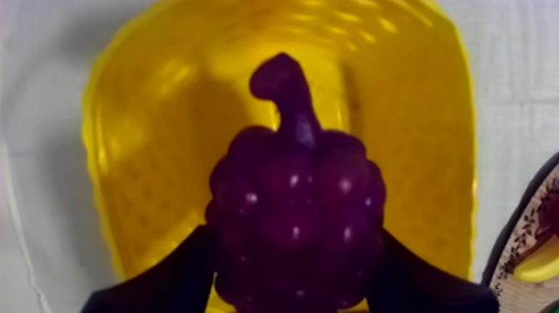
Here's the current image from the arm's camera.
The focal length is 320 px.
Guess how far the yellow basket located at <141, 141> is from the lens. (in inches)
approximately 7.3 in
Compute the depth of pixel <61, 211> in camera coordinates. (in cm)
approximately 26.9 cm
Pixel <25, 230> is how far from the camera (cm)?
approximately 27.6 cm
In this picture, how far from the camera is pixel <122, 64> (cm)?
approximately 14.7 cm
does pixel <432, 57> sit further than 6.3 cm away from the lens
yes
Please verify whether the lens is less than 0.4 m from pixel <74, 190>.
yes
